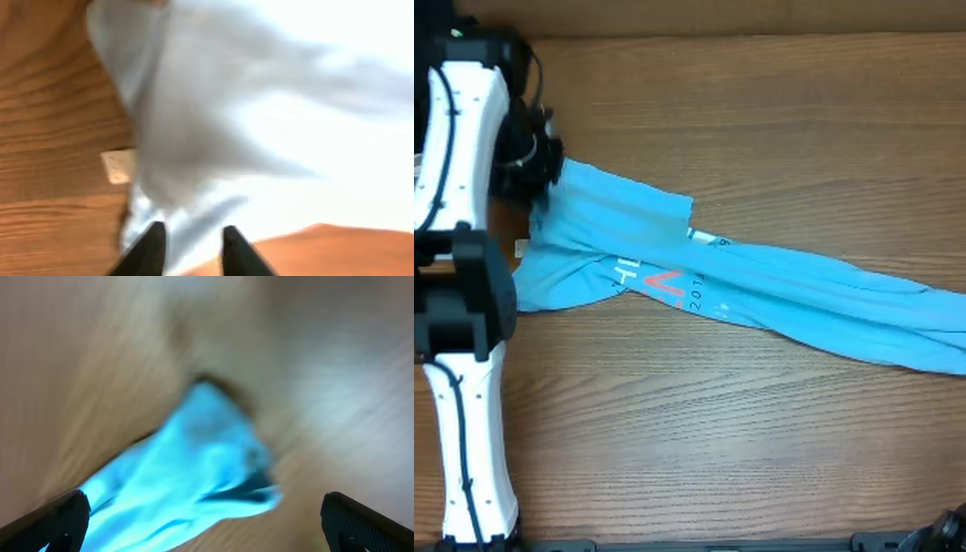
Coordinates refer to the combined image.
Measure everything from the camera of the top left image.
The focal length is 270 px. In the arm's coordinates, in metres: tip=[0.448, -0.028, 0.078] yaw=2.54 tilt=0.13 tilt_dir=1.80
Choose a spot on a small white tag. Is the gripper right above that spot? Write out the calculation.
Small white tag: at (117, 166)
Where the gripper would land: (181, 123)
Offset right in the picture ≈ -0.042 m
Offset up in the picture ≈ -0.030 m
Picture right, in the arm's axes = (cos(yaw), sin(yaw)) = (cos(2.54), sin(2.54)) = (-0.824, 0.566)
Picture up, in the arm's axes = (-sin(yaw), cos(yaw)) = (-0.566, -0.824)
Move = offset right · picture right + offset up · picture up = -0.042 · (-0.824, 0.566) + (-0.030) · (-0.566, -0.824) = (0.052, 0.001) m
Goal = tip + move = (0.448, -0.028) + (0.052, 0.001) = (0.500, -0.027) m
Distance to move = √(0.052² + 0.001²) = 0.052 m
Lined up (within 0.02 m)? 0.052 ≥ 0.02, so no
